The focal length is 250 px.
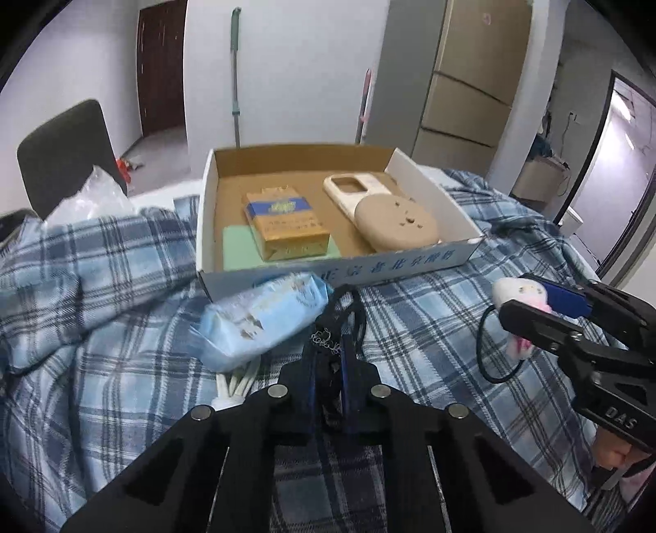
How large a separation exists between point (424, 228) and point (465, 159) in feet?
3.437

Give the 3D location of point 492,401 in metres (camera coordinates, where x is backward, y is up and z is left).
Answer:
(-0.137, -0.090, -0.118)

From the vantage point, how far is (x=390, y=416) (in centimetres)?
6.6

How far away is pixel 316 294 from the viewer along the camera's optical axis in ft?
0.461

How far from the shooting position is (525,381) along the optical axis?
0.485 ft

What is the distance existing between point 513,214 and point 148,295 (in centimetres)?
40.7

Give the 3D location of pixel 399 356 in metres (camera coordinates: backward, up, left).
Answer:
(-0.157, -0.053, -0.047)

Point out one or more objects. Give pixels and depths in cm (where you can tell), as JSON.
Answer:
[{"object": "black hair ties", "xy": [342, 324]}, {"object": "tissue pack", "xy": [263, 320], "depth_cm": 11.8}]

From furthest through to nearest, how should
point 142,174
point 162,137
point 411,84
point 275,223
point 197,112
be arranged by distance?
point 162,137
point 142,174
point 197,112
point 411,84
point 275,223

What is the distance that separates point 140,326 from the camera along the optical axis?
142 mm

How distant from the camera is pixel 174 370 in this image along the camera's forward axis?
0.413ft

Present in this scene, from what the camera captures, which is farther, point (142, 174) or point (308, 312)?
point (142, 174)

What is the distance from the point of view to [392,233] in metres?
0.196

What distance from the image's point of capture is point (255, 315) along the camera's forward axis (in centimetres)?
11.8

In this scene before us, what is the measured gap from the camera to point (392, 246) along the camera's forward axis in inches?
7.66

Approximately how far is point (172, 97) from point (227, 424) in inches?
156.02

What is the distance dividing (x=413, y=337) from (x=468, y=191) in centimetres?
24.9

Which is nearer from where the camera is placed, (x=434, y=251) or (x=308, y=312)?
(x=308, y=312)
